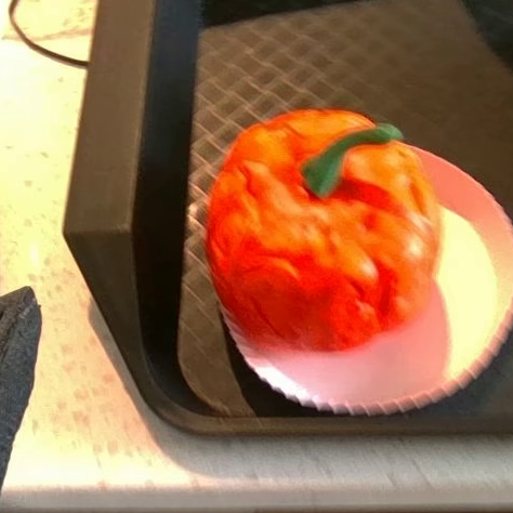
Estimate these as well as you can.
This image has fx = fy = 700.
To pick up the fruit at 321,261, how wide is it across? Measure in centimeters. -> 7 cm.
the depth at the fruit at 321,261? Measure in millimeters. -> 195 mm.
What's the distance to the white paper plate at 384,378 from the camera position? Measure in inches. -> 9 in.
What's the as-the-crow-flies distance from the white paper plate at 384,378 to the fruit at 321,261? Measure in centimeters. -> 5 cm.
